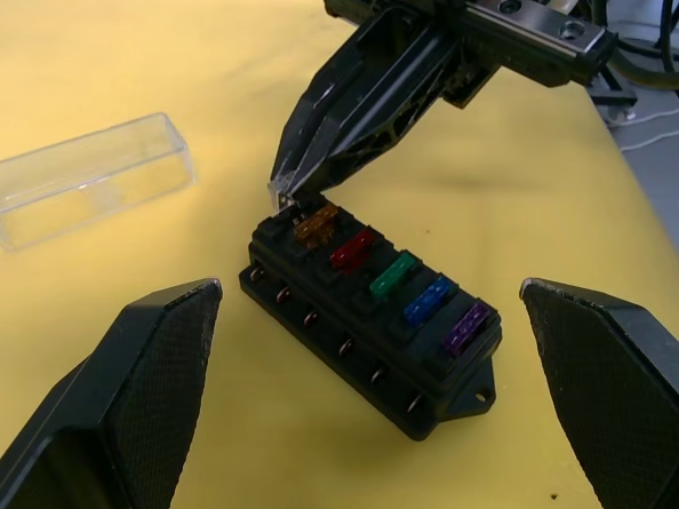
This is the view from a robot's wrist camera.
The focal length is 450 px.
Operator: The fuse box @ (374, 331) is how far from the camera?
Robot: Roughly 15.1 cm.
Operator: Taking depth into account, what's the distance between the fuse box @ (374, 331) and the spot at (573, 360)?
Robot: I'd say 7.5 cm.
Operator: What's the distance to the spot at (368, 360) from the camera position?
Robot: Around 16.0 cm.
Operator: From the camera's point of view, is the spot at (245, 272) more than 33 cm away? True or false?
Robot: false
